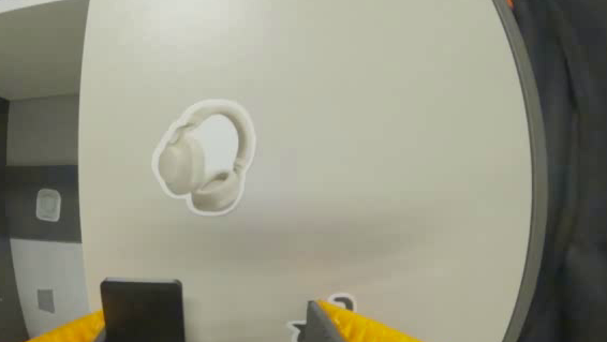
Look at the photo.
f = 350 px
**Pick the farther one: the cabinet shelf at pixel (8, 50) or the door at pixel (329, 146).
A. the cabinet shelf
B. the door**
A. the cabinet shelf

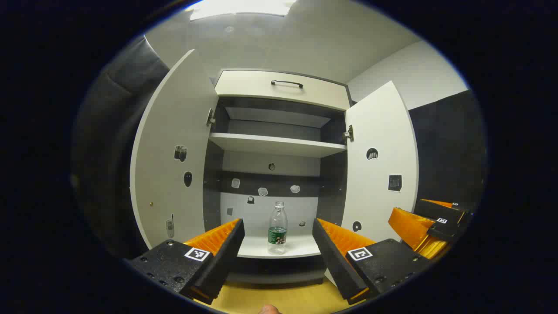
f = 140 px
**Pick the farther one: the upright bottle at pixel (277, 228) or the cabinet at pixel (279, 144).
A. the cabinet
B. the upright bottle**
A. the cabinet

